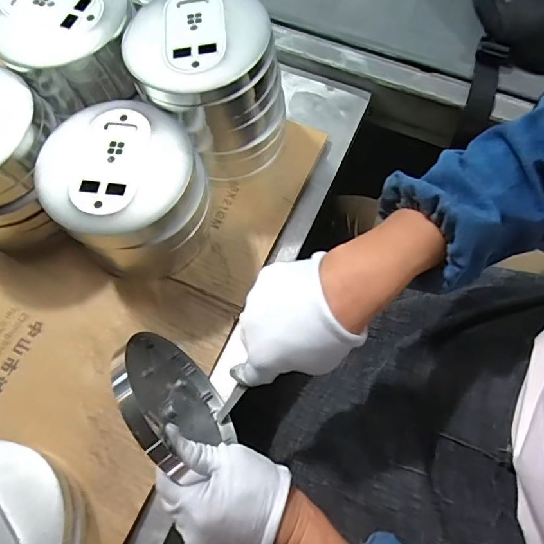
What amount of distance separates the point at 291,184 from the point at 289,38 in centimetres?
19.5

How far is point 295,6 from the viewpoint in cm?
55.8

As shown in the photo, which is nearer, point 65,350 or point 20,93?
point 20,93

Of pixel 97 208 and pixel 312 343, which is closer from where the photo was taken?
pixel 312 343

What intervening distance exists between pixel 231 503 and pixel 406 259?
0.661 ft

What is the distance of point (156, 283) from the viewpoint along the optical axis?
1.538 ft

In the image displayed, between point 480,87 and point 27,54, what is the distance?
1.561 ft

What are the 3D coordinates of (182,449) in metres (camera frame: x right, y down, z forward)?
(-0.065, 0.129, 0.332)

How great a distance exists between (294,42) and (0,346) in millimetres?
470

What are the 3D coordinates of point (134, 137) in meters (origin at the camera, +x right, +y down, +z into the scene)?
(-0.118, -0.115, 0.388)

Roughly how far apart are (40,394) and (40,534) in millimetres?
124

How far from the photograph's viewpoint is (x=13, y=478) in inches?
14.12

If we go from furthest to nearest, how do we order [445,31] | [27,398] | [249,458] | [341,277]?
1. [445,31]
2. [27,398]
3. [249,458]
4. [341,277]

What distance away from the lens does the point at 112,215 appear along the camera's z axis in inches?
14.42

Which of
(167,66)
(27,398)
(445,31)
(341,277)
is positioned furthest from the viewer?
(445,31)

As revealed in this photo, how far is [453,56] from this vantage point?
53.1 cm

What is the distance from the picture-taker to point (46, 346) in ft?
1.454

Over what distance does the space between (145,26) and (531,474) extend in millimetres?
443

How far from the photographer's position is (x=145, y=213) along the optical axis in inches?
14.76

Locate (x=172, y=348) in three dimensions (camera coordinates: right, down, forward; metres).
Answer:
(-0.092, 0.070, 0.418)

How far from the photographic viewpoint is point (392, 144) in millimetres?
615

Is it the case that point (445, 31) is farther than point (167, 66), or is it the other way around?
point (445, 31)

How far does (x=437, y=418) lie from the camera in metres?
0.401
